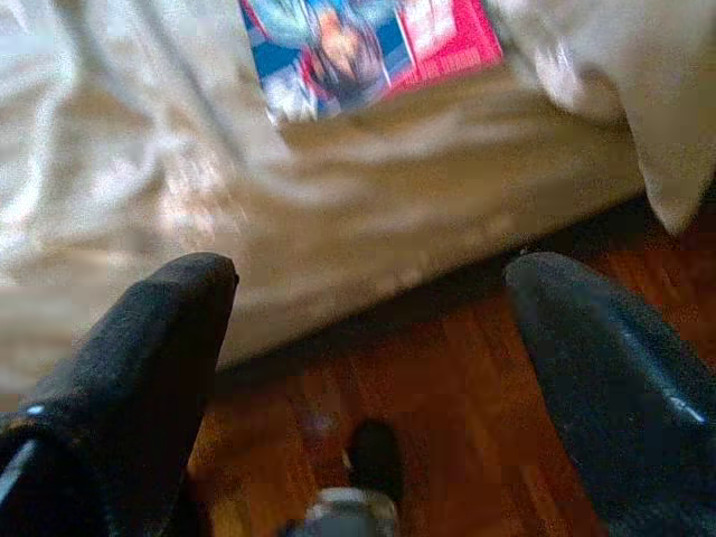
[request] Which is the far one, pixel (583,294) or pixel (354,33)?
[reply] pixel (354,33)
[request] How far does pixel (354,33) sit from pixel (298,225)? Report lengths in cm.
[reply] about 12.5 centimetres
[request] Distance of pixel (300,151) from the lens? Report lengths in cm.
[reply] about 27.1 centimetres
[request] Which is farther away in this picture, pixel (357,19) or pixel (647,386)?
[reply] pixel (357,19)
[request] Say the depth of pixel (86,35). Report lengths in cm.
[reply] about 29.7 centimetres
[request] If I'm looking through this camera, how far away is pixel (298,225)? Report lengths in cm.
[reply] about 28.0 centimetres
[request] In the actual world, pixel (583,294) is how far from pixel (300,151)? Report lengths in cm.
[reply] about 22.1 centimetres
